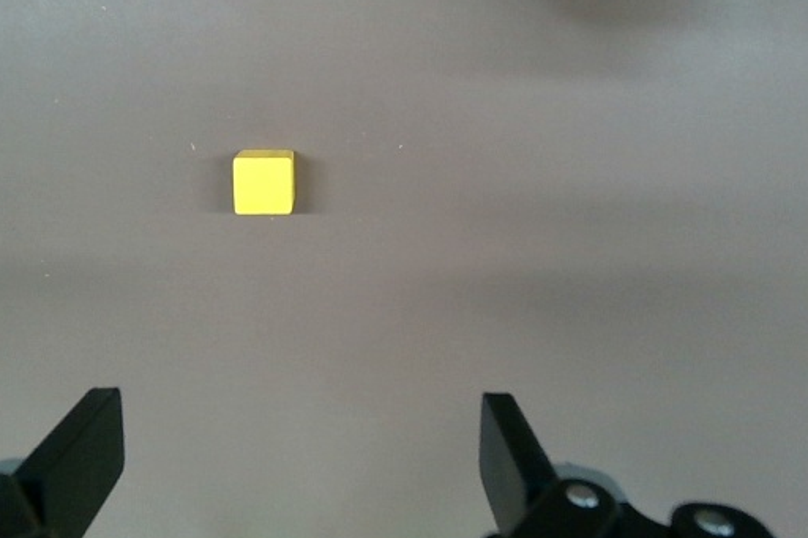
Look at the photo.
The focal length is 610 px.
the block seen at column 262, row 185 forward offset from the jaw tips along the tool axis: 0.360 m
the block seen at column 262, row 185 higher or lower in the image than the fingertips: higher
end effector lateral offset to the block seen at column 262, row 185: left by 0.058 m
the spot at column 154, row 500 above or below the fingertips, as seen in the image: below
